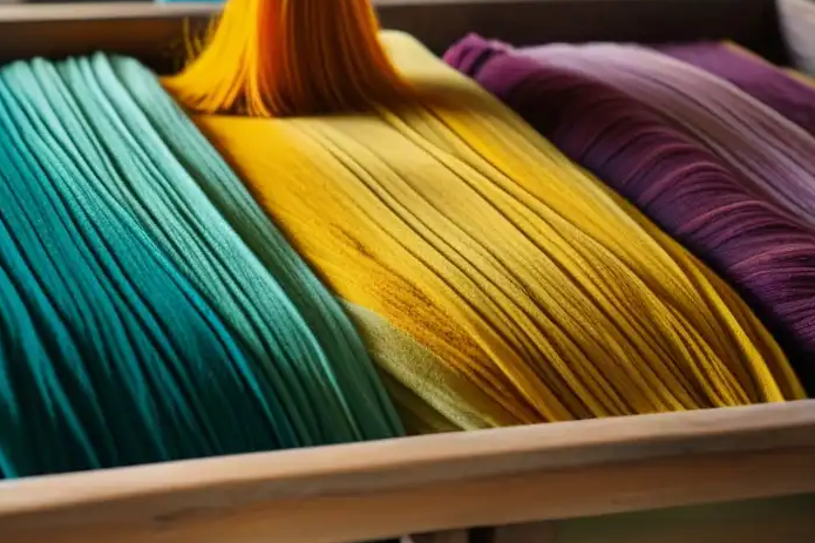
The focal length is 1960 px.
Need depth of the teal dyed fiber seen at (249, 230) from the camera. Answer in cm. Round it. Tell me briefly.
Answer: About 191 cm from the camera.
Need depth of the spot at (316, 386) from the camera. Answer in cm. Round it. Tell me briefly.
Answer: About 173 cm from the camera.
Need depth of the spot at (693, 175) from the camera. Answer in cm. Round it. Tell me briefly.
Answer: About 202 cm from the camera.
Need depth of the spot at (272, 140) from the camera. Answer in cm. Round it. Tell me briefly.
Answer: About 212 cm from the camera.
